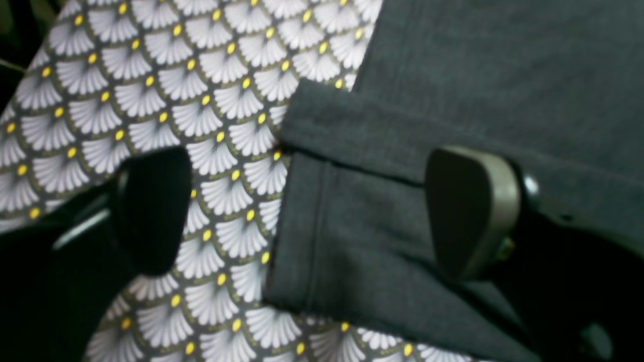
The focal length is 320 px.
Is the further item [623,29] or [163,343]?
[623,29]

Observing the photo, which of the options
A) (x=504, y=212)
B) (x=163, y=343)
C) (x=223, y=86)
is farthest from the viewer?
(x=223, y=86)

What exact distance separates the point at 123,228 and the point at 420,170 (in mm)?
167

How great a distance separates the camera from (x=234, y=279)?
180 millimetres

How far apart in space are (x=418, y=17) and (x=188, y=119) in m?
0.17

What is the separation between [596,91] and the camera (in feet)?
0.72

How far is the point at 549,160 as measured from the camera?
0.20 m

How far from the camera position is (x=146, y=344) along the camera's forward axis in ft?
0.55

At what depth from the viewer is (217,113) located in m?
0.20

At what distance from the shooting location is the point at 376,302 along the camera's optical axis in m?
0.18

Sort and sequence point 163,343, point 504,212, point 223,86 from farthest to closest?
point 223,86 > point 163,343 > point 504,212

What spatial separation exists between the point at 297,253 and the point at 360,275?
3.9 centimetres

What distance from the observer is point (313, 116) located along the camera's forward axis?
0.652 ft

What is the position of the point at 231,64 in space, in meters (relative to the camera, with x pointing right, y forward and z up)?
(-0.060, 0.209, 0.078)

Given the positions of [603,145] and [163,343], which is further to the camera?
[603,145]

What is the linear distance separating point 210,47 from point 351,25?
97mm

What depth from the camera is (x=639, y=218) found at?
0.660 feet

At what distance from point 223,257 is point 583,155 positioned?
23.6 cm

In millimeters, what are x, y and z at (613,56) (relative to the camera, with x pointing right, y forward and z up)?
(204, 226, 87)

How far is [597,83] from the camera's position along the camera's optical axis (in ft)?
0.72

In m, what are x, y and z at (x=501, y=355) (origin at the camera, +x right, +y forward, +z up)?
(0.101, 0.177, -0.098)

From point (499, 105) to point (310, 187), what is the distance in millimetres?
136

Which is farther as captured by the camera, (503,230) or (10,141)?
(10,141)
